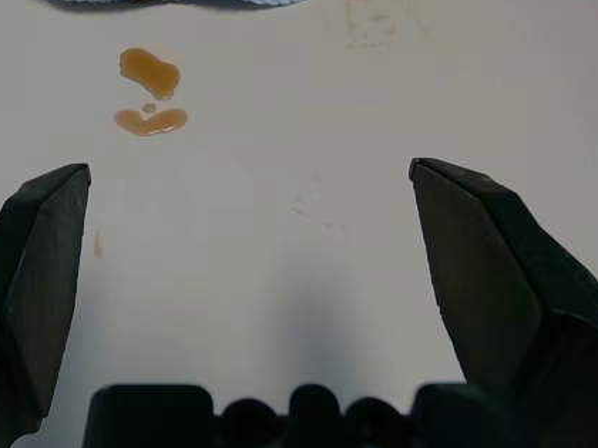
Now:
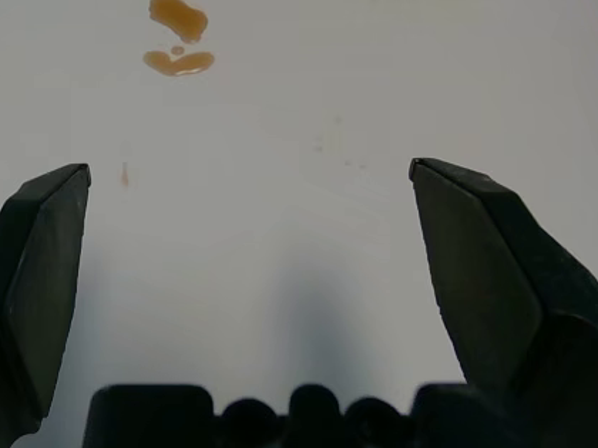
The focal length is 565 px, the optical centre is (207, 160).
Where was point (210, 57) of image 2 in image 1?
[183, 115]
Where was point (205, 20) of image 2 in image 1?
[177, 75]
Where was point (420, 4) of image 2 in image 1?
[393, 49]
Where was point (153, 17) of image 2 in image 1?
[123, 73]
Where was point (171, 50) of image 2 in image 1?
[143, 108]
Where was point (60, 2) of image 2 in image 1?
[29, 62]
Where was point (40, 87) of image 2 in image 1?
[9, 153]
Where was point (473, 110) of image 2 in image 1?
[451, 158]
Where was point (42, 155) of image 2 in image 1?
hidden
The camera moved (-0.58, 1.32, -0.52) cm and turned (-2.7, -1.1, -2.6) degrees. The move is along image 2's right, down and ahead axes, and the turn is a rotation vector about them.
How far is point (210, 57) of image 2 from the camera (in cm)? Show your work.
Same point in image 1: (183, 115)
Lens distortion: small
With the camera's turn undone = (183, 115) rotated by (2.7, 1.1, 2.6) degrees = (196, 87)
Parallax in y = 87 - 57 = 30 px
Pixels from centre = 87 - 160 = -73 px
Depth = (focal length * move down - pixels from centre * move ahead) / parallax = (565 * 1.32 - (-73) * (-0.52)) / 30 = (745.8 - 37.96) / 30 = 707.84 / 30 = 23.6 cm
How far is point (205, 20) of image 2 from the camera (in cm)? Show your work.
Same point in image 1: (177, 75)
Lens distortion: small
With the camera's turn undone = (177, 75) rotated by (2.7, 1.1, 2.6) degrees = (192, 47)
Parallax in y = 47 - 20 = 27 px
Pixels from centre = 47 - 160 = -113 px
Depth = (focal length * move down - pixels from centre * move ahead) / parallax = (565 * 1.32 - (-113) * (-0.52)) / 27 = (745.8 - 58.76) / 27 = 687.04 / 27 = 25.4 cm
